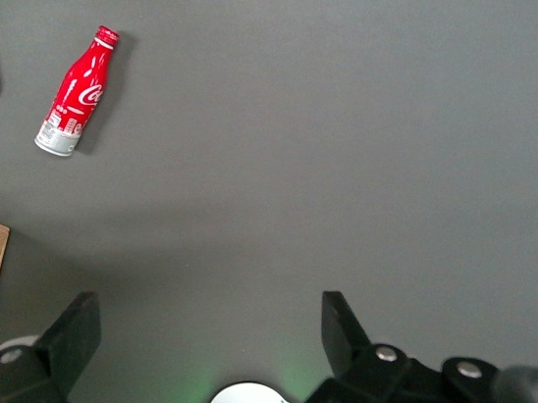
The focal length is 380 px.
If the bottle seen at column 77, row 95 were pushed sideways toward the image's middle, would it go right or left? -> right
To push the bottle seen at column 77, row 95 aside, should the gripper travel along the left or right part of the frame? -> left
